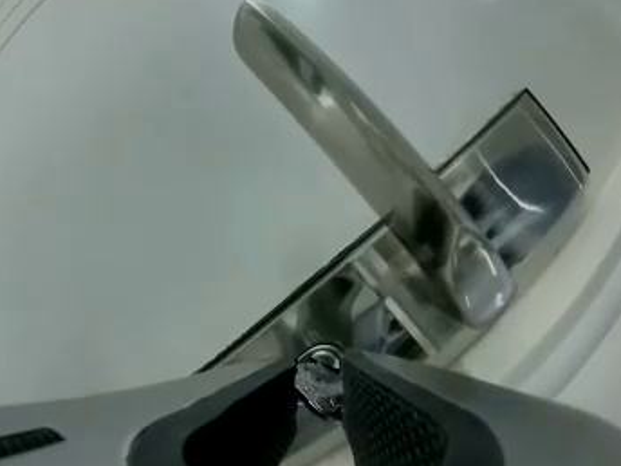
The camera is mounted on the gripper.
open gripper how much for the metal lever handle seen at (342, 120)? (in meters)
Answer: 0.019 m
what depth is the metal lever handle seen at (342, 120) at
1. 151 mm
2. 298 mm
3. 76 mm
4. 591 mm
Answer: 3
